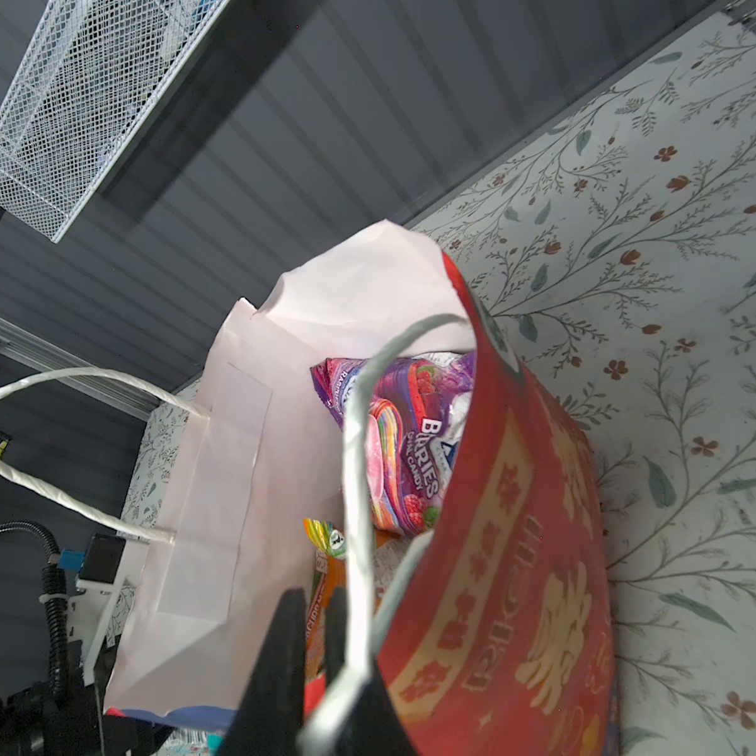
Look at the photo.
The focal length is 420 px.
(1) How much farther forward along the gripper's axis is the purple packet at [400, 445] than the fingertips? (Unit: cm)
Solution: 13.1 cm
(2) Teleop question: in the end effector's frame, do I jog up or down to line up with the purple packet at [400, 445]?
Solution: down
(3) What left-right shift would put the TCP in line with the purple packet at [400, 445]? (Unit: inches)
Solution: 1.7 in right
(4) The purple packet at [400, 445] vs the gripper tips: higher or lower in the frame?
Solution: higher
